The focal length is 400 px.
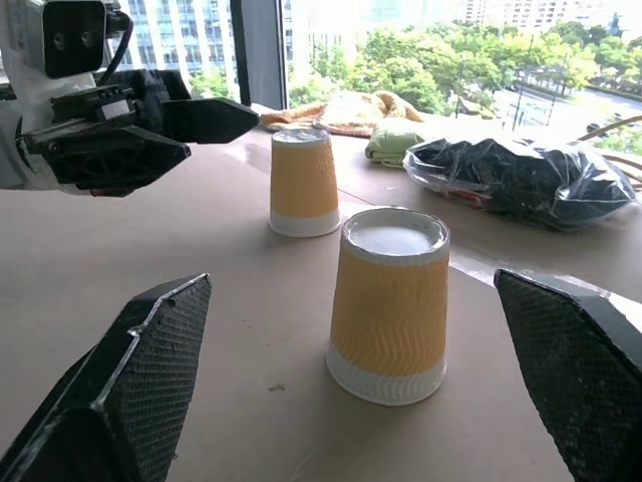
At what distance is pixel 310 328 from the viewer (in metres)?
0.260

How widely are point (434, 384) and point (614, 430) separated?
0.517ft

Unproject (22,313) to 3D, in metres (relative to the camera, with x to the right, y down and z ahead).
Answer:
(-0.205, 0.051, 0.276)

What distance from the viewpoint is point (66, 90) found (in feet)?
0.729

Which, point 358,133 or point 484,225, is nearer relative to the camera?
point 484,225

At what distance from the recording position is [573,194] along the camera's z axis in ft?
1.149

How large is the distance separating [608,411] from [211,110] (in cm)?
25.1

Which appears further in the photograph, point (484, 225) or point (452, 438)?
point (484, 225)

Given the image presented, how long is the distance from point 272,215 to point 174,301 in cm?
29.9

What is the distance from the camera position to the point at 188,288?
0.291 feet

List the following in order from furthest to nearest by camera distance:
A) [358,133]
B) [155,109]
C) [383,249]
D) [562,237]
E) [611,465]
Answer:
1. [358,133]
2. [562,237]
3. [155,109]
4. [383,249]
5. [611,465]

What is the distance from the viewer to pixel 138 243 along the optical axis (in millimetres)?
359

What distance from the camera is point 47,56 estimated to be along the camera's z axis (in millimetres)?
205

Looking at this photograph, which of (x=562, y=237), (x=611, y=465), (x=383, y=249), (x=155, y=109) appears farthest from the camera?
(x=562, y=237)

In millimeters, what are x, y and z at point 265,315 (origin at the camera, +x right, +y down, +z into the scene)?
(-34, 51, 272)

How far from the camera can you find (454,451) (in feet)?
0.604

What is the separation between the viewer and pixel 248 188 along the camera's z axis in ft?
1.538

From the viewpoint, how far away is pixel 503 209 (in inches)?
15.49

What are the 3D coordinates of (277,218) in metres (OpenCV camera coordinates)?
(-0.036, -0.021, 0.370)

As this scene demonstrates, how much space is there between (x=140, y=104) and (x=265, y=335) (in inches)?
6.48

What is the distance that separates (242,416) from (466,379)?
0.123 metres

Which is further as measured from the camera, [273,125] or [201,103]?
[273,125]

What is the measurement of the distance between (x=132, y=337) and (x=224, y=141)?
220mm
